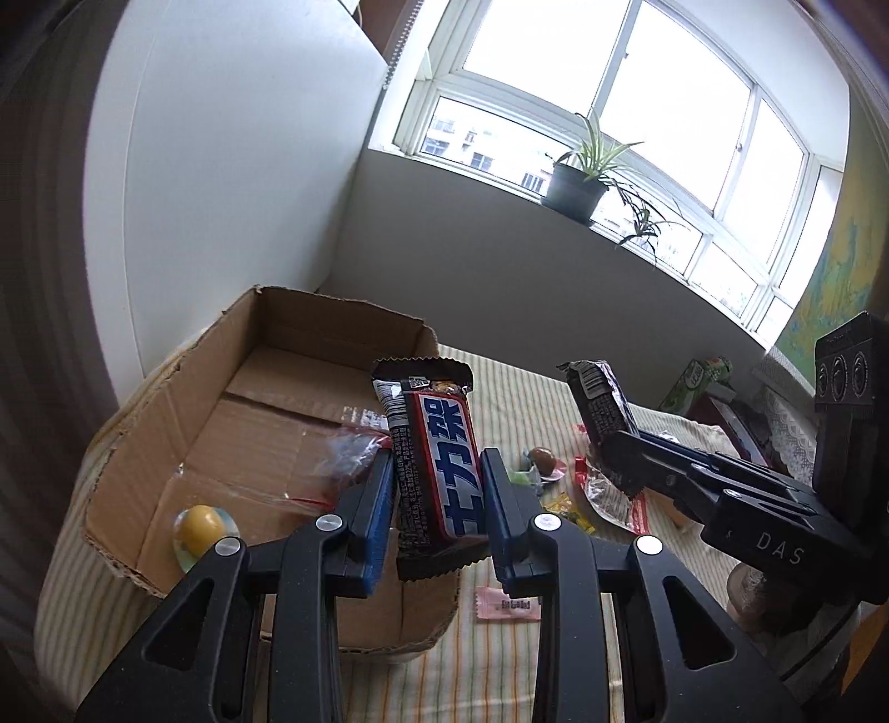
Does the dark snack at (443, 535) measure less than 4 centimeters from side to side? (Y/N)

Y

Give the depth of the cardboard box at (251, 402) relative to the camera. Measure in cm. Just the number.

23.5

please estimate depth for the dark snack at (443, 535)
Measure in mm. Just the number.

96

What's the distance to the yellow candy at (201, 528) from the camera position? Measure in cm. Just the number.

13.0

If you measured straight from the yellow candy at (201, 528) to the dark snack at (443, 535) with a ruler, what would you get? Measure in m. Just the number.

0.130

